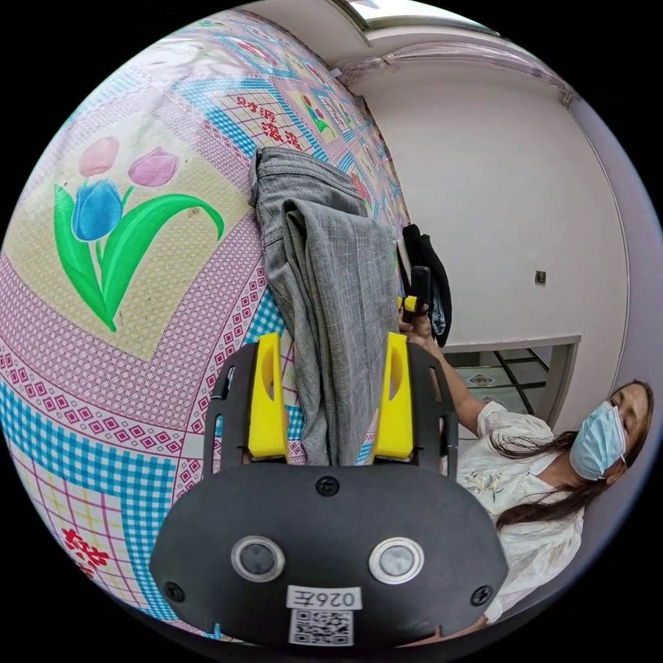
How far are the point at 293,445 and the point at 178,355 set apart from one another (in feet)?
0.504

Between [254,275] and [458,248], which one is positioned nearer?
[254,275]

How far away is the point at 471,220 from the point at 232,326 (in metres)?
1.444

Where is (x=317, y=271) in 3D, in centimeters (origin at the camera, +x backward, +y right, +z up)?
(-15.4, -1.4, 5.5)

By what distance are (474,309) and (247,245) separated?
4.719 ft

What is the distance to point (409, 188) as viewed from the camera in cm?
103.6

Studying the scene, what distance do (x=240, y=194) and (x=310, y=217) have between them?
9.0 centimetres

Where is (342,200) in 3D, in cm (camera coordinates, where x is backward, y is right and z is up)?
(-21.7, 1.1, 18.1)

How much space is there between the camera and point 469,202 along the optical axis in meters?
0.870

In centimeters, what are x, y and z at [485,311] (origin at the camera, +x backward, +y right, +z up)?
(-109.3, 104.8, 18.3)

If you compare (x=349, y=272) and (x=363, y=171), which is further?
(x=363, y=171)

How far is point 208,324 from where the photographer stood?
12.9 centimetres

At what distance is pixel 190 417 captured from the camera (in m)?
0.110

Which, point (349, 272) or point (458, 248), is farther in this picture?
point (458, 248)

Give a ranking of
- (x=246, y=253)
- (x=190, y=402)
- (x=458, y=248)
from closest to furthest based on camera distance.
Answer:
(x=190, y=402)
(x=246, y=253)
(x=458, y=248)

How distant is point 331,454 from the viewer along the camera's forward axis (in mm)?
233

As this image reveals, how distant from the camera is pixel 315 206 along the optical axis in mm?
149

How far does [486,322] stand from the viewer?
1116mm

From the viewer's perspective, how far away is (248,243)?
0.162 meters

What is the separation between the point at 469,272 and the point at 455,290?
0.159 m

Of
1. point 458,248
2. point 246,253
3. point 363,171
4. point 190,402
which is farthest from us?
point 458,248

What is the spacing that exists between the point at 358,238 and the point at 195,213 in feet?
0.589

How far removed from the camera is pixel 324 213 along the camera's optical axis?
0.156m
